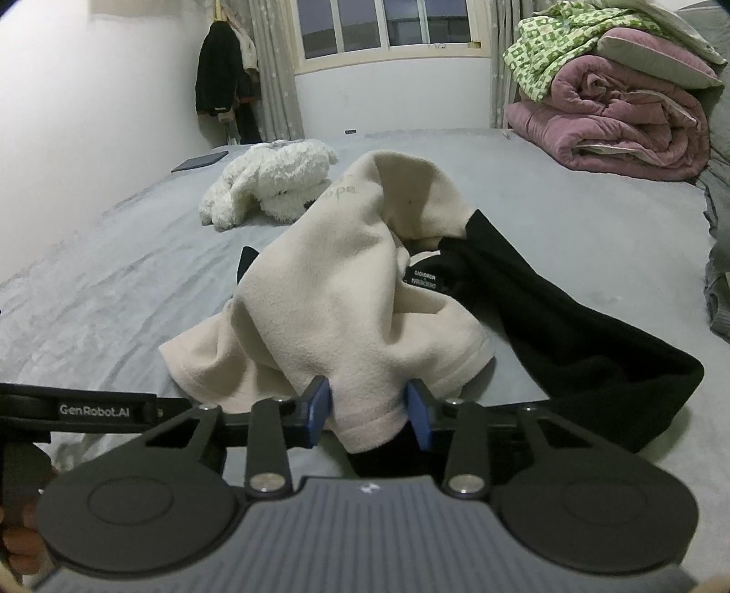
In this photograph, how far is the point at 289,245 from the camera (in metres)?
0.18

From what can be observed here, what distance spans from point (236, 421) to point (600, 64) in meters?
0.96

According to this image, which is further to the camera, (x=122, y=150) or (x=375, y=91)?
(x=375, y=91)

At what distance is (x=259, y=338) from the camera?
0.603 feet

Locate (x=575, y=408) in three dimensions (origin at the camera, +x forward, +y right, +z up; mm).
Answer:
(149, 109, -55)

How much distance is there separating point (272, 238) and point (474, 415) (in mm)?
422

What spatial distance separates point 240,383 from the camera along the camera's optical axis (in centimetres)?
20.1

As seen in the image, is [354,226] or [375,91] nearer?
[354,226]

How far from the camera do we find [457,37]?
182.6cm

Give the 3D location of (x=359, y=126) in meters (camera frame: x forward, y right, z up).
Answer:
(2.286, -0.062, 1.317)

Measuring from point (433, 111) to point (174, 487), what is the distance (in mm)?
2509

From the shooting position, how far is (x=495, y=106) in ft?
6.02

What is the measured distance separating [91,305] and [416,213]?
0.45 m

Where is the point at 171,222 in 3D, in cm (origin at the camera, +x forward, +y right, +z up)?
(60.6, -40.6, 16.7)

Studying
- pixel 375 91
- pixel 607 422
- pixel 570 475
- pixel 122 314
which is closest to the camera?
pixel 570 475

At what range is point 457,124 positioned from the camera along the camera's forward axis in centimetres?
209.2

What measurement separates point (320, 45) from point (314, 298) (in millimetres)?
2760

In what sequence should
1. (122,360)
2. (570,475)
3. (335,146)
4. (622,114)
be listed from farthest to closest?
(335,146)
(622,114)
(122,360)
(570,475)

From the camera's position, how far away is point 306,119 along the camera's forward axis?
2.33 m

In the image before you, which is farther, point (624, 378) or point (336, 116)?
point (336, 116)

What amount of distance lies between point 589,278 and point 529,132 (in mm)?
821

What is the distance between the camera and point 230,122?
7.262ft

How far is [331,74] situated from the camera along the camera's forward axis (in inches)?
82.33
